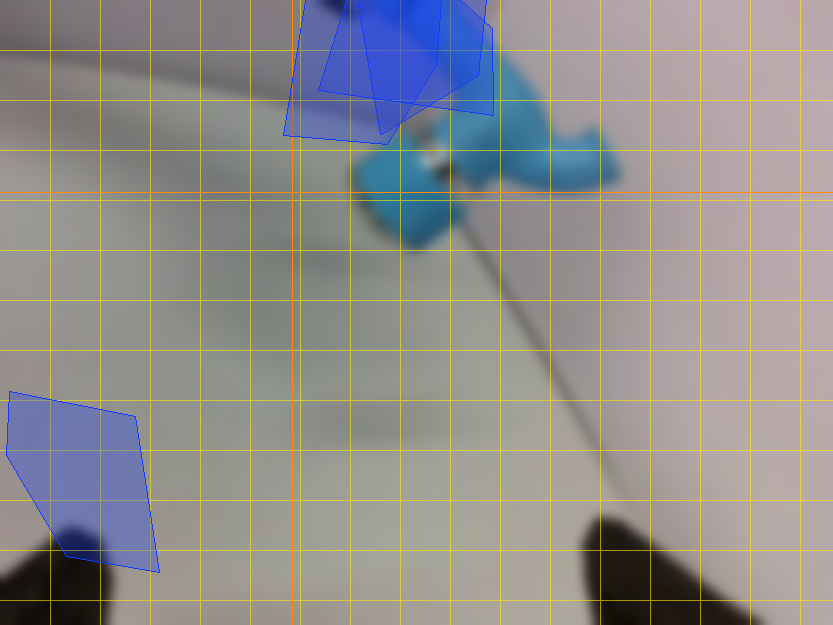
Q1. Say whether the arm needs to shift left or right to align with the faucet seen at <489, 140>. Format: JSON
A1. {"answer": "right"}

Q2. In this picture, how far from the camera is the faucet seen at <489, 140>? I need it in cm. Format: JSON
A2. {"answer_cm": 17.3}

